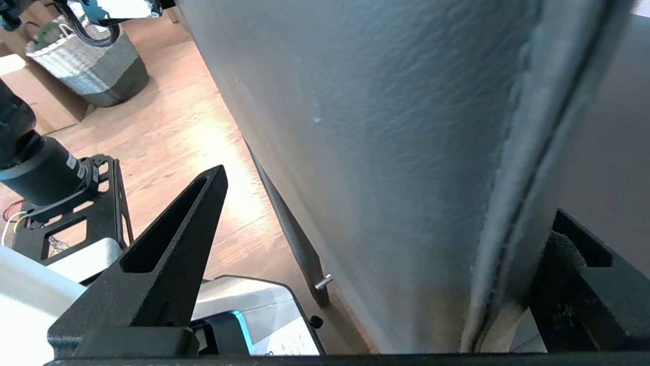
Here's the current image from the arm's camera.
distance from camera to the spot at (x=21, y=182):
0.43 m
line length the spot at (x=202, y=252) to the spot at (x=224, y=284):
0.57 m
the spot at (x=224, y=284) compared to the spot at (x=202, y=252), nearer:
the spot at (x=202, y=252)
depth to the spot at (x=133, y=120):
1.55 m
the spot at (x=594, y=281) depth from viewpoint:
0.07 m
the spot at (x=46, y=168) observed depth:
0.45 m
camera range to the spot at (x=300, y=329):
0.53 m
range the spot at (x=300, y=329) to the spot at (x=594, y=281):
0.52 m
